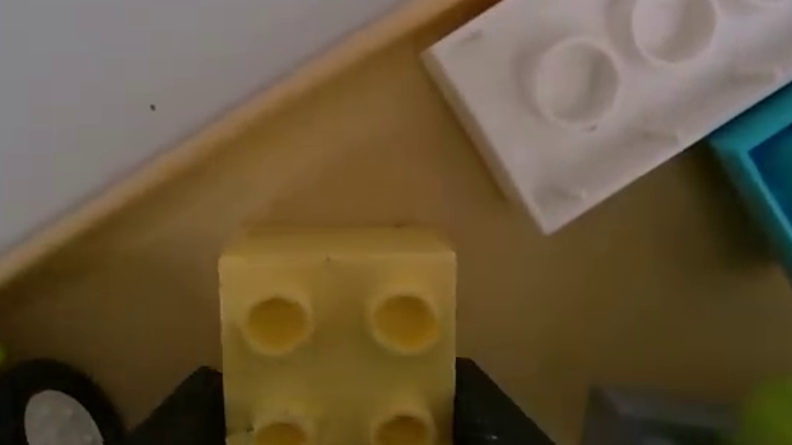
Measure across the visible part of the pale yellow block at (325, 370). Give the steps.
Real size ≈ 3.1 cm
Edge pixels: (224, 370), (453, 370)
Size in the image = 453 - 224 = 229 px
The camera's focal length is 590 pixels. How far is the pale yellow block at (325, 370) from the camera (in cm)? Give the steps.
Depth = focal length · real size / size in the image = 590 · 3.1 / 229 = 8.0 cm
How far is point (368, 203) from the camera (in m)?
0.10
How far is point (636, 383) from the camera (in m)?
0.10
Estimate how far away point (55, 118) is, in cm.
9.7
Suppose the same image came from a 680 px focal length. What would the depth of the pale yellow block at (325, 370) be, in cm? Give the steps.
Depth = focal length · real size / size in the image = 680 · 3.1 / 229 = 9.2 cm
